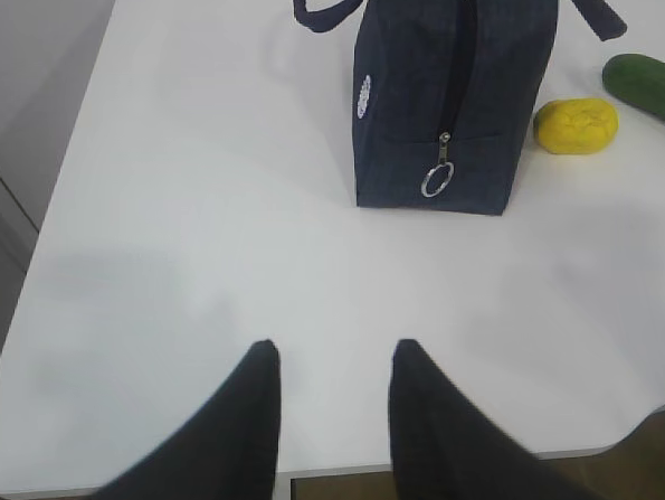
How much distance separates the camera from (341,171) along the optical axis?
0.491 metres

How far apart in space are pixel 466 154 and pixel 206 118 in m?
0.261

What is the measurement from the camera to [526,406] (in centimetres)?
36.9

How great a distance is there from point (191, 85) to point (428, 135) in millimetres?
284

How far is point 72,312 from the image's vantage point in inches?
16.37

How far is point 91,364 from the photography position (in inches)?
15.44

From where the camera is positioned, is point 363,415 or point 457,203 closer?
point 363,415

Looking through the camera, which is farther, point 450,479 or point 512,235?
point 512,235

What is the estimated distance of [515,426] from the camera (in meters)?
0.362

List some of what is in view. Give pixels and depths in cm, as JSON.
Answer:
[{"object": "dark green cucumber", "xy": [647, 84], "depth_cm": 52.1}, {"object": "yellow lemon", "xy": [576, 125], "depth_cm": 48.9}]

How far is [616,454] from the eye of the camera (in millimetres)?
399

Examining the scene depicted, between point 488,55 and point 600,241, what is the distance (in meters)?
0.181

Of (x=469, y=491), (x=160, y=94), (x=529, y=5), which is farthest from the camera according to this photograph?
(x=160, y=94)

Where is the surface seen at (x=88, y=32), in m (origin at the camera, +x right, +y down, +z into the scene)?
(-0.302, -0.268, 0.675)

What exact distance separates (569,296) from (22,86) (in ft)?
2.224

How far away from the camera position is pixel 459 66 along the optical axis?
0.365 meters

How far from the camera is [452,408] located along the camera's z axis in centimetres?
8.9

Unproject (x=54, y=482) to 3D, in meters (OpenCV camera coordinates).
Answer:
(-0.174, 0.145, 0.348)
